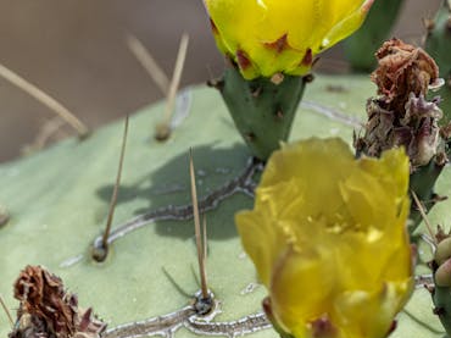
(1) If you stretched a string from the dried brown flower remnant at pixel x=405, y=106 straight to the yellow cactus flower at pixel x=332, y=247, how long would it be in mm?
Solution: about 72 millimeters
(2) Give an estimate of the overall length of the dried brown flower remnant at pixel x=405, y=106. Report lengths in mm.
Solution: about 35 millimeters
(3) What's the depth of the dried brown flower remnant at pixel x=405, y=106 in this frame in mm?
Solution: about 536 millimeters
